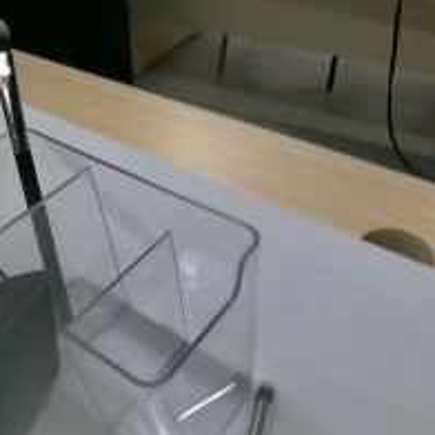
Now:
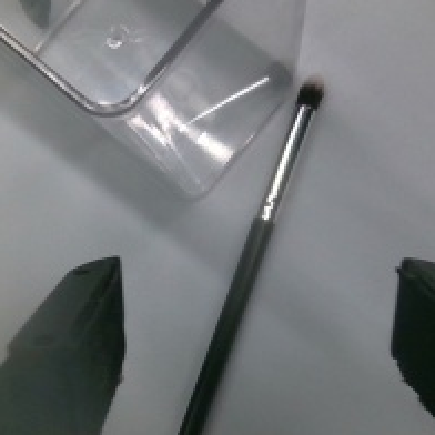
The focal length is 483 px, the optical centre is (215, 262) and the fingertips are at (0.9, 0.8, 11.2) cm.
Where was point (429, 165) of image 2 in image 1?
out of view
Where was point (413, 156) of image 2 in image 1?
[347, 432]
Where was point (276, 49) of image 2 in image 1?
[237, 364]
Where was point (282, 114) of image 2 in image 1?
[246, 409]
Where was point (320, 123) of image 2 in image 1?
[275, 413]
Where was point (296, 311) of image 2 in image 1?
out of view
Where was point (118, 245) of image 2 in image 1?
out of view
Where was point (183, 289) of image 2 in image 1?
out of view
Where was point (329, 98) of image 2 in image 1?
[278, 395]
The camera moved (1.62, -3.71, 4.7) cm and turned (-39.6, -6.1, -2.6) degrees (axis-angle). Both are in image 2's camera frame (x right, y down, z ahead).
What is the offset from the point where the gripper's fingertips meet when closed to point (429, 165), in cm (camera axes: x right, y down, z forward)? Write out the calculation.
In image 1: out of view, so can't triangulate
Depth by eye ≈ 15.9 cm
Right of the camera = (x - centre x) * depth / focal length = (429 - 215) * 15.9 / 483 = 7.0 cm
Down from the camera = (y - centre y) * depth / focal length = (165 - 262) * 15.9 / 483 = -3.2 cm
Offset = (right, down, depth) - fingertips = (7.0, -3.2, 15.9) - (0.9, 0.8, 11.2) = (6.1, -4.0, 4.7) cm
Between the fingers? no
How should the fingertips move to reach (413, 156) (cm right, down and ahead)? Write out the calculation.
In image 1: (347, 432)
Lens distortion: small
With the camera's turn undone = (347, 432) rotated by (39.6, 6.1, 2.6) degrees = (406, 91)
Shift in y = 91 - 156 = -65 px
Pixels from centre = 91 - 262 = -171 px
Depth = (focal length * move down - pixels from centre * move ahead) / shift = (483 * (-3.71) - (-171) * 4.7) / (-65) = (-1791.93 - (-803.7)) / (-65) = -988.23 / (-65) = 15.2 cm
Right of the camera = (x - centre x) * depth / focal length = (413 - 215) * 15.2 / 483 = 6.2 cm
Down from the camera = (y - centre y) * depth / focal length = (156 - 262) * 15.2 / 483 = -3.3 cm
Offset = (right, down, depth) - fingertips = (6.2, -3.3, 15.2) - (0.9, 0.8, 11.2) = (5.3, -4.1, 4.0) cm
Between the fingers? no
